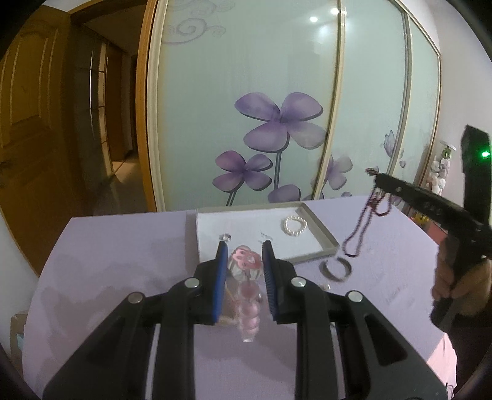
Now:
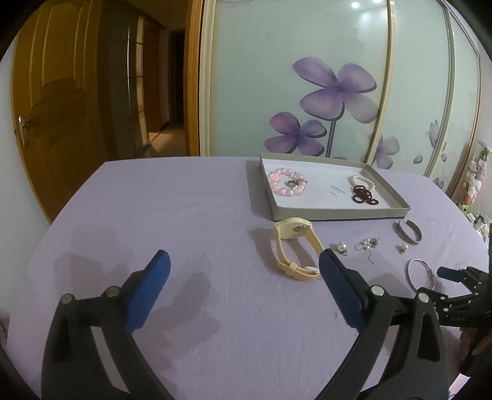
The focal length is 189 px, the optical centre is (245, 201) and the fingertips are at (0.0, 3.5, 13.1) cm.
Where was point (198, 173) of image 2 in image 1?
[144, 230]
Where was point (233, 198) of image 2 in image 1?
[171, 256]
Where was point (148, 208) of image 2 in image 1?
[107, 268]
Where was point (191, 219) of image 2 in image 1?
[138, 277]
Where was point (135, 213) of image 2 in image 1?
[98, 272]
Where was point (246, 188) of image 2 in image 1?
[183, 245]
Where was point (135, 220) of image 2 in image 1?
[98, 278]
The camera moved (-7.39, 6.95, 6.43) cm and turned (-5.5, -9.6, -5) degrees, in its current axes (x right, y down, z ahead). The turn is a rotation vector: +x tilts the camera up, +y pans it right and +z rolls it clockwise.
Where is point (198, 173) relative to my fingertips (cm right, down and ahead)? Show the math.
Same point in image 1: (144, 230)
Lens distortion: too large to triangulate
Depth by eye ≈ 36.3 cm
Right of the camera ≈ -9.2 cm
Down from the camera ≈ -5.5 cm
Offset = (right, down, depth) − fingertips = (-9.2, -5.5, 36.3) − (0.0, 3.5, 13.1) = (-9.2, -9.0, 23.2) cm
Would closing now pinch that exact spot? no
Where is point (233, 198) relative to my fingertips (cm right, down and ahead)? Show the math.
Same point in image 1: (171, 256)
Lens distortion: too large to triangulate
Depth by eye ≈ 30.7 cm
Right of the camera = (x − centre x) × depth / focal length = (233 − 245) × 30.7 / 189 = -1.9 cm
Down from the camera = (y − centre y) × depth / focal length = (198 − 201) × 30.7 / 189 = -0.5 cm
Offset = (right, down, depth) − fingertips = (-1.9, -0.5, 30.7) − (0.0, 3.5, 13.1) = (-1.9, -4.0, 17.6) cm
Would closing now pinch that exact spot? no
